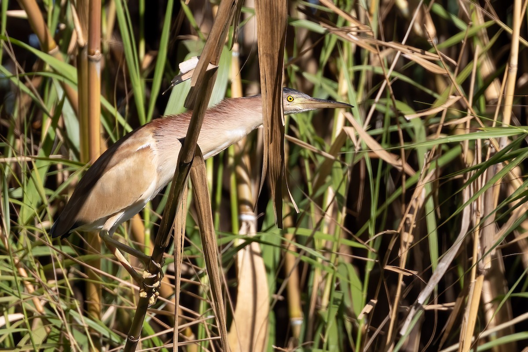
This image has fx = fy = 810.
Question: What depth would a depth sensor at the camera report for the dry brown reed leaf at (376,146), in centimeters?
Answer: about 80.5 centimeters

